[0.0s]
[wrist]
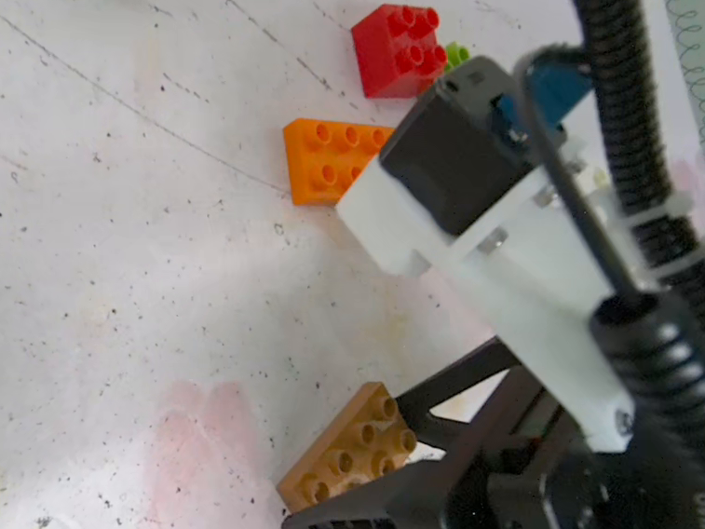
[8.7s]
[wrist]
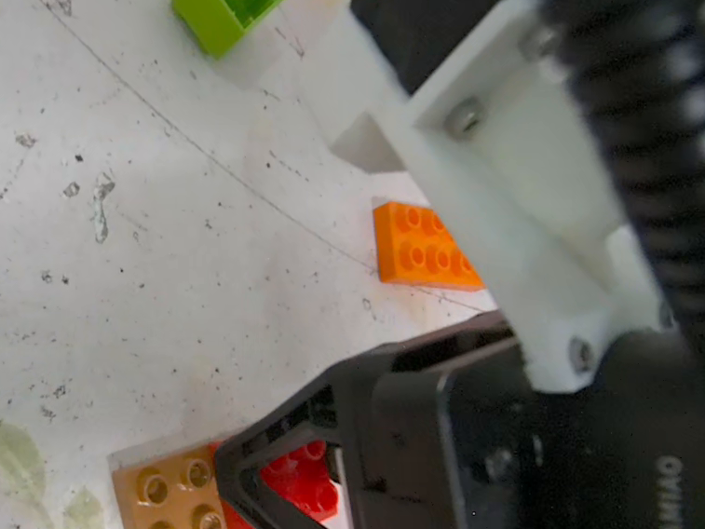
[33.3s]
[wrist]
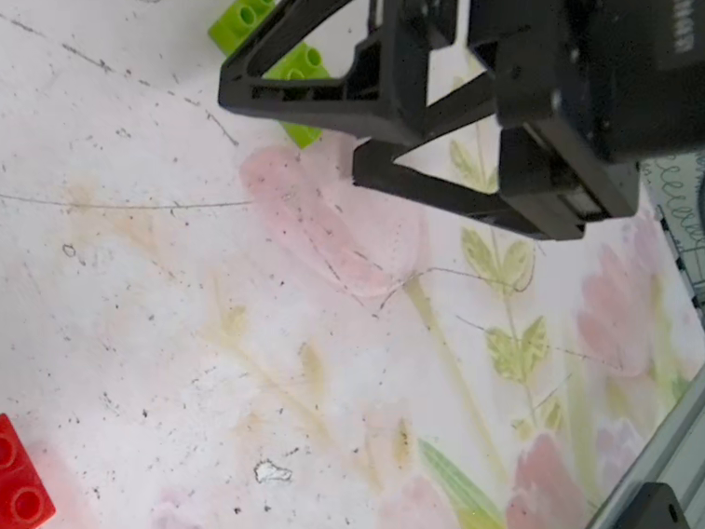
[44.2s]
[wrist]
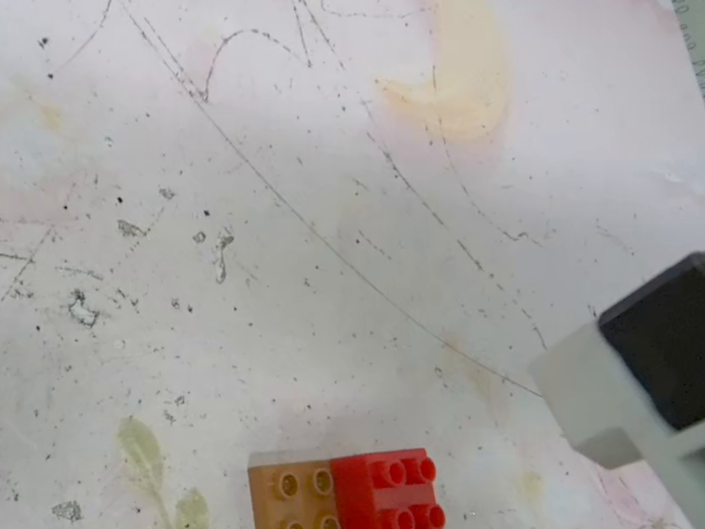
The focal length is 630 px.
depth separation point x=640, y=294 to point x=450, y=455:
13.4 cm
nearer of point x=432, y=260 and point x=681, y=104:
Point x=432, y=260
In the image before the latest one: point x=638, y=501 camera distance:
41.9 cm
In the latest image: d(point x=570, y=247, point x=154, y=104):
28.1 cm
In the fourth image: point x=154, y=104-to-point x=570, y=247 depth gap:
18.8 cm
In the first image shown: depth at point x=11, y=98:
19.3 cm
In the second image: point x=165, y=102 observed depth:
23.4 cm
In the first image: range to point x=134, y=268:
21.3 cm
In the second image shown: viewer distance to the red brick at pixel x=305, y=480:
19.7 cm
